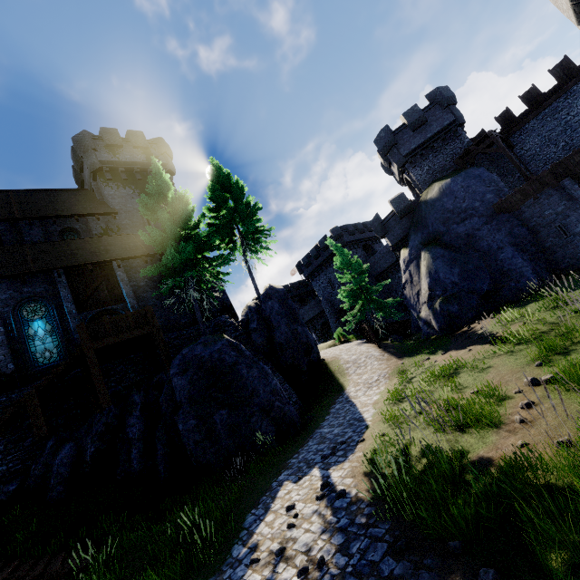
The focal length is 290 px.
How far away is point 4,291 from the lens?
15250mm

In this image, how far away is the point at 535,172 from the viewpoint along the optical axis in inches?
886

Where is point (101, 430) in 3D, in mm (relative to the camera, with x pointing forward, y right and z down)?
(12977, -8414, 6265)

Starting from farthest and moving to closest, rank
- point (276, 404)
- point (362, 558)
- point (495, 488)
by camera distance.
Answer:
point (276, 404) → point (362, 558) → point (495, 488)

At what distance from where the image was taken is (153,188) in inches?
737

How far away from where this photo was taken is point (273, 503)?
7973mm

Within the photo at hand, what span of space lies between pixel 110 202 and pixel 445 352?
87.3ft

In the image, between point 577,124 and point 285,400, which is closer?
point 285,400

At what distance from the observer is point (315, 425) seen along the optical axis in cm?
1390

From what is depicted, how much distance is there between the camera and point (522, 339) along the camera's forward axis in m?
10.2

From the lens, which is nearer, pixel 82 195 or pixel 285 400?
pixel 285 400

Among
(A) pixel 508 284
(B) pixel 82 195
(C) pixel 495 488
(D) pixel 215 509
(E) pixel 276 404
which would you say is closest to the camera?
(C) pixel 495 488

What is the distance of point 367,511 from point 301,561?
145cm

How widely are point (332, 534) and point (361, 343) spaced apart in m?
20.1

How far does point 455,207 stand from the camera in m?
21.1

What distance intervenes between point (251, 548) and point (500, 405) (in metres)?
6.48

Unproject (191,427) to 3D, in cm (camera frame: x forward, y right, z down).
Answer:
(1361, -461, 644)

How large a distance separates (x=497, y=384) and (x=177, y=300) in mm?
17881

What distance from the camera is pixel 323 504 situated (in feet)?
21.5

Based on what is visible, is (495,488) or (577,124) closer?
(495,488)

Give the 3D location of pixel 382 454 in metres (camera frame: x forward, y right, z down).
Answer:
(7.03, 2.25, 3.99)

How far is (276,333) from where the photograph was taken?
19.5 m

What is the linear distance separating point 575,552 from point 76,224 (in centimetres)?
2766
